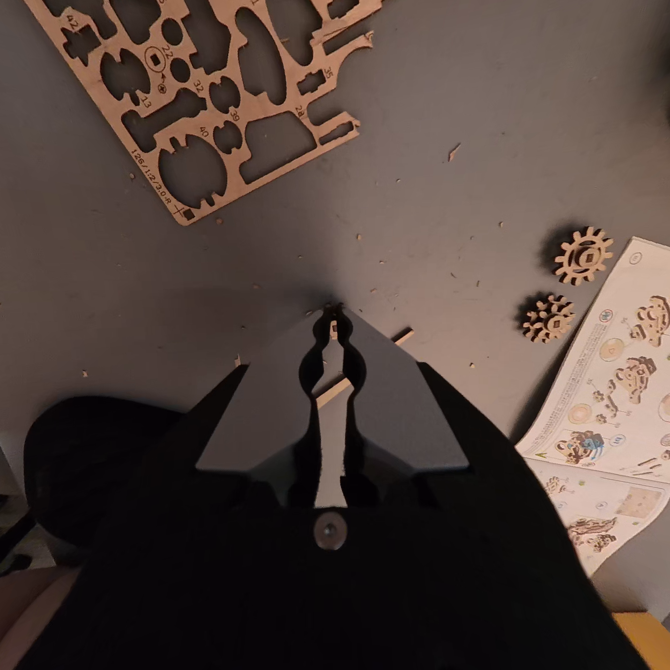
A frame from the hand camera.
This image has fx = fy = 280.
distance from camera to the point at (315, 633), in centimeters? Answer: Looks like 3.9 centimeters.
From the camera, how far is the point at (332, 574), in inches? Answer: 1.8 inches or so.
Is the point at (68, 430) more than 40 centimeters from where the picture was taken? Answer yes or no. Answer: no
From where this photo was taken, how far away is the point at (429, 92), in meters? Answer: Roughly 0.127 meters.
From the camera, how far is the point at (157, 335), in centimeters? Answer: Around 16.6 centimeters.
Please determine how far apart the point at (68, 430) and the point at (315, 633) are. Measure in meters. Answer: Close to 0.201 meters.
